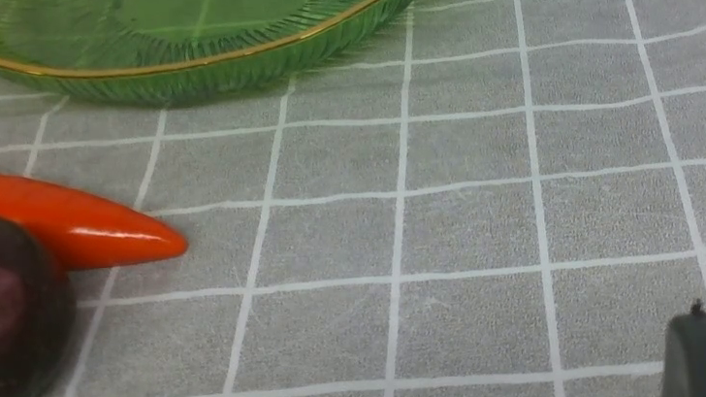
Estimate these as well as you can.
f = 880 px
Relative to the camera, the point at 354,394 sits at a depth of 25.5 cm.
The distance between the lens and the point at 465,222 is 29.3 cm.
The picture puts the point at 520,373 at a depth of 24.8 cm.
